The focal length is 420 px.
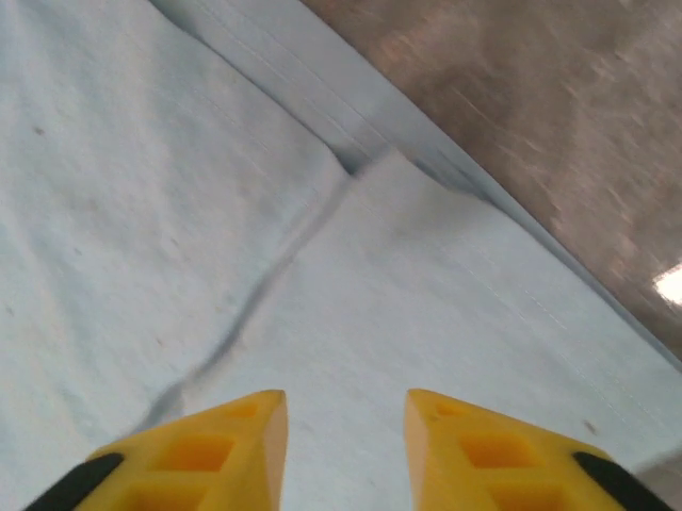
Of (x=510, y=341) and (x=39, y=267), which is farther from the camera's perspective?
(x=39, y=267)

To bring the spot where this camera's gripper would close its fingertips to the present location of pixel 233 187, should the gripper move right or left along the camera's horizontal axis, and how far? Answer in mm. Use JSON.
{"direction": "left", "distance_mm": 38}

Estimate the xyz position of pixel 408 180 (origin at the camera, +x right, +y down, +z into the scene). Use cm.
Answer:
(1.9, -2.2, 12.7)

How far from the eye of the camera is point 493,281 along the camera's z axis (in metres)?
0.13

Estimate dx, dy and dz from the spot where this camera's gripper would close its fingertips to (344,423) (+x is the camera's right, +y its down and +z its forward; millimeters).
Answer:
(-1, 32, 68)

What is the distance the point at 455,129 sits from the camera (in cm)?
11.9

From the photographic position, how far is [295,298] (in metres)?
0.15

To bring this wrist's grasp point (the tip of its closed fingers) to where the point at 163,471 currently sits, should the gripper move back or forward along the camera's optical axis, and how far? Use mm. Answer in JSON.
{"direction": "back", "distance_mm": 33}

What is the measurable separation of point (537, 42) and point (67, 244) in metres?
0.18

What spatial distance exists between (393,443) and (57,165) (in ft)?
0.55

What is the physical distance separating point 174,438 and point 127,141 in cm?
11.5

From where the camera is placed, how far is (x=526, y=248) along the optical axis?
0.12 metres

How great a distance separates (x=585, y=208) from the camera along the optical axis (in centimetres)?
11.7

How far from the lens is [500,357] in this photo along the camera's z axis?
13.7cm

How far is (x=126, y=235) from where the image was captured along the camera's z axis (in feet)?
0.52

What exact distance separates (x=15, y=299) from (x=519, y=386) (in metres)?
0.21

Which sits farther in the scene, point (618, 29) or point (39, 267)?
point (39, 267)

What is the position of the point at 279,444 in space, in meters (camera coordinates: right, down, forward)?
(-0.013, 0.039, 0.083)

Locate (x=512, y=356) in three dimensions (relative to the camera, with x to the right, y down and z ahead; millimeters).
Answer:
(55, 34, 136)

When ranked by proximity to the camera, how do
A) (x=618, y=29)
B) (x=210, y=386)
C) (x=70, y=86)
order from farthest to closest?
(x=210, y=386), (x=70, y=86), (x=618, y=29)

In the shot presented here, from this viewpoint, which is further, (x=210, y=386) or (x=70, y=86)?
(x=210, y=386)

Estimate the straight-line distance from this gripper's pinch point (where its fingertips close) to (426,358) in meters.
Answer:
0.06

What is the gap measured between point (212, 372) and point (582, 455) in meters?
0.14

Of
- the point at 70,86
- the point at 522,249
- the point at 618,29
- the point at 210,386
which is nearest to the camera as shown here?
the point at 618,29

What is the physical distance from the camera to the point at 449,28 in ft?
0.37

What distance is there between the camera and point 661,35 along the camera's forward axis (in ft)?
0.33

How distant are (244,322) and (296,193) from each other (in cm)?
5.5
